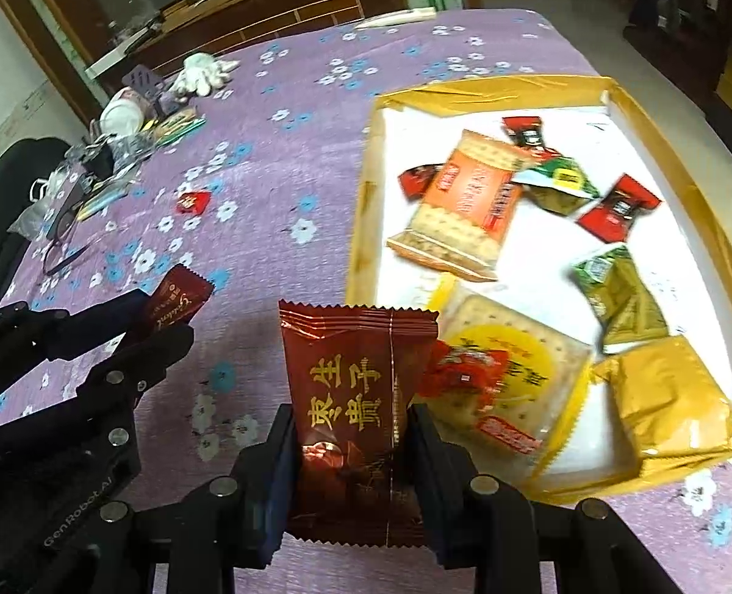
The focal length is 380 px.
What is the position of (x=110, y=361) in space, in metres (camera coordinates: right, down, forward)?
(-0.097, 0.024, 0.117)

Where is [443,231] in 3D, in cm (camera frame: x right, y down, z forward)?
(4.7, -4.0, 22.0)

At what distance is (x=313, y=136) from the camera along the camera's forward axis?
361 millimetres

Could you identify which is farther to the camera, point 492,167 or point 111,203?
point 111,203

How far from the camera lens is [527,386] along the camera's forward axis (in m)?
0.162

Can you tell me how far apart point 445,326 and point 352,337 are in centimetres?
9.7

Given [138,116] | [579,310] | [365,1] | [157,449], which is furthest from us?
[365,1]

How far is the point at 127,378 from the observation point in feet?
0.384

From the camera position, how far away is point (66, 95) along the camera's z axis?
3.732 feet

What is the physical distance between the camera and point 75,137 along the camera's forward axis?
1.271 m

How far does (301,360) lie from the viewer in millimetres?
109

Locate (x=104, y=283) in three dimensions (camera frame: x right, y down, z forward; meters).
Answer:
(-0.262, -0.017, 0.310)

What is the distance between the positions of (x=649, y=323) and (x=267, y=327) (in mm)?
238

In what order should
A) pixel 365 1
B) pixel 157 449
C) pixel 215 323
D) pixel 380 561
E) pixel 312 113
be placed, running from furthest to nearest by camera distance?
pixel 365 1 > pixel 312 113 > pixel 215 323 > pixel 157 449 > pixel 380 561

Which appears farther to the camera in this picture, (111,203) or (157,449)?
(111,203)

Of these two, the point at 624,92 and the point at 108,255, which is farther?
the point at 108,255

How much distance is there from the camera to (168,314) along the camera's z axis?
0.157 meters

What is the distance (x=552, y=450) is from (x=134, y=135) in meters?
0.627

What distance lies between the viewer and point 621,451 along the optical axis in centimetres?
14.3

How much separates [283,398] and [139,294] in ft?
0.344

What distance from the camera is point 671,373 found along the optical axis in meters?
0.126

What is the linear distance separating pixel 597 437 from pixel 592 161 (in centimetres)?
21.7

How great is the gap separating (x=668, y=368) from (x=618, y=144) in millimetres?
223
